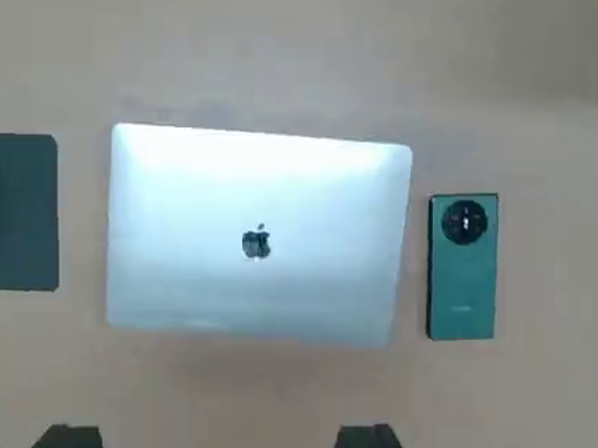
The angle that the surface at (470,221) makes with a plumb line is 90 degrees.
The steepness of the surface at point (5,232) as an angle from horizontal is 0 degrees.
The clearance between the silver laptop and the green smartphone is 1.1 inches.
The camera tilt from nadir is 7 degrees.
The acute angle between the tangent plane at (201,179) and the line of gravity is 90 degrees.
